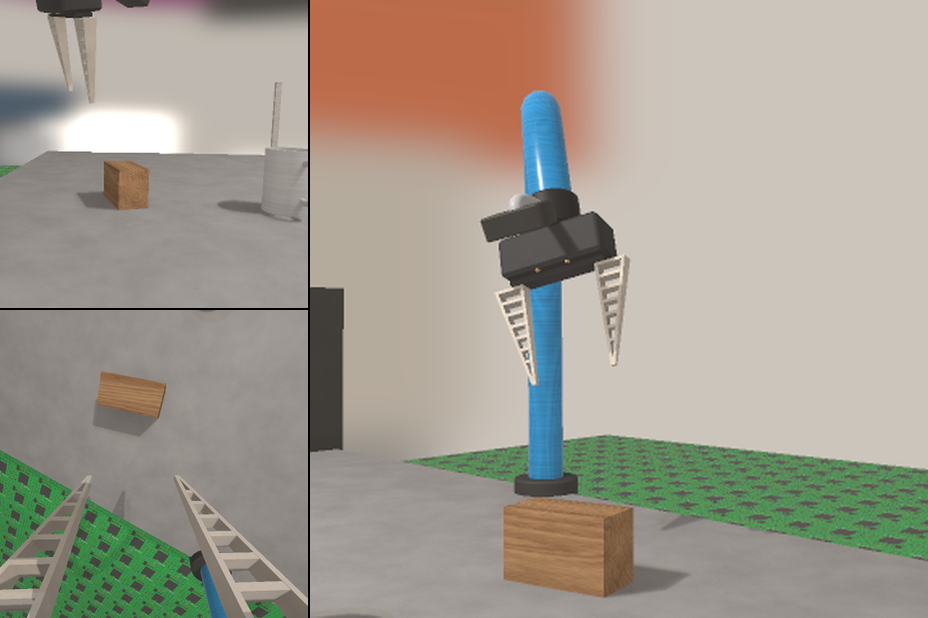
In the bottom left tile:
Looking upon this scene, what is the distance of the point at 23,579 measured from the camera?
146.1 cm

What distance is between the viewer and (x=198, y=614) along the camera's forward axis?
1344 mm

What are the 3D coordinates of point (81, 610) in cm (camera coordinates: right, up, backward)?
(-79.9, -159.0, -150.9)

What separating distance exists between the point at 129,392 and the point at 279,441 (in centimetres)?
28.1

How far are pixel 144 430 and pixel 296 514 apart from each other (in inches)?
13.67

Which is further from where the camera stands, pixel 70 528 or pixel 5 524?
pixel 5 524

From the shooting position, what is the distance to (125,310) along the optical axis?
250 millimetres

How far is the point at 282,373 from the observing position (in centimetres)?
27.0

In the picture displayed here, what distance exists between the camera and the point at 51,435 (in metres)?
0.322

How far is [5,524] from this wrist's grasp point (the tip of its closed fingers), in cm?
190.0

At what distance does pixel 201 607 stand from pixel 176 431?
165.8 cm

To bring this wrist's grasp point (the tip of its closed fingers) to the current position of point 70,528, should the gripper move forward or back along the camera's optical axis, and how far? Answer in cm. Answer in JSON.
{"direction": "back", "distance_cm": 6.2}

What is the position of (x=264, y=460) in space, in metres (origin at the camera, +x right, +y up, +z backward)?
(0.204, 0.008, -0.312)

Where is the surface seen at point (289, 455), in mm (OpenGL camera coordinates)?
(241, 16, -307)

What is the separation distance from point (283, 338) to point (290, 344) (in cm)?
1.4

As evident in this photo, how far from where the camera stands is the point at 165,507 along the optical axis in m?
0.356

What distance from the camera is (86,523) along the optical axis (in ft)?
3.815

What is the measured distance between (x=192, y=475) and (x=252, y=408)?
0.158 m

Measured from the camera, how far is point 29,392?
296 mm

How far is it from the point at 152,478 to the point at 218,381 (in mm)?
220

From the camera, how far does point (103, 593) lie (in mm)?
1392
